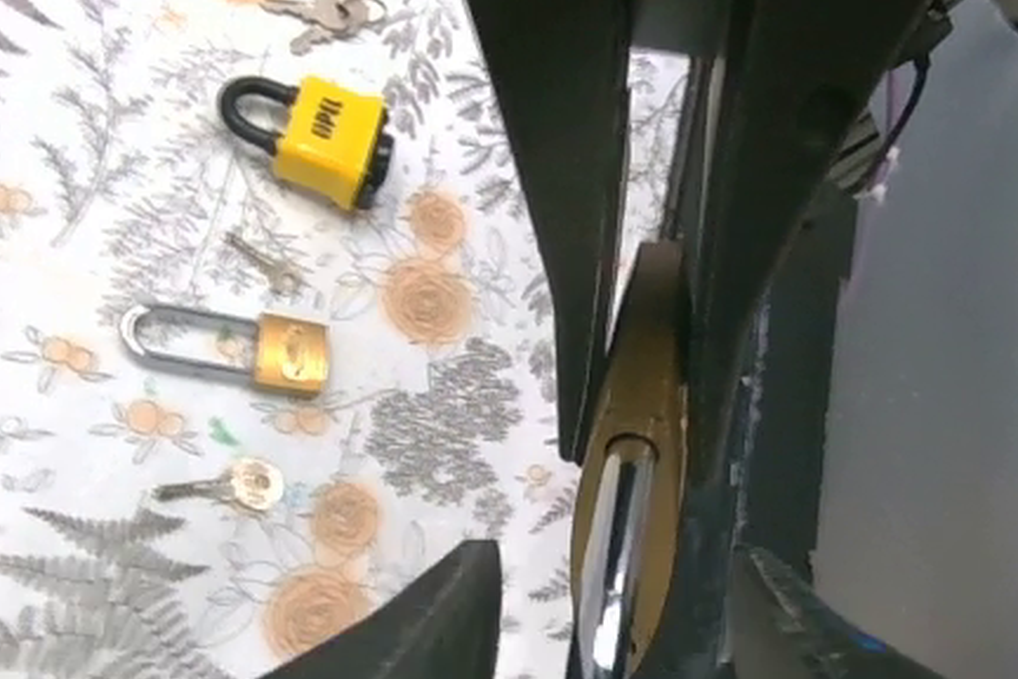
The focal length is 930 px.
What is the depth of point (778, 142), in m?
0.121
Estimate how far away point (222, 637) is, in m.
0.335
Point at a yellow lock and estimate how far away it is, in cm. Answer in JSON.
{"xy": [335, 149], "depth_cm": 37.5}
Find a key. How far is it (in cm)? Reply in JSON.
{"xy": [250, 482], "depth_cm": 35.4}
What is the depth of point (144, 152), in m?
0.363
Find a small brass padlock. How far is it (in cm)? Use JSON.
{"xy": [288, 364], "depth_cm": 36.3}
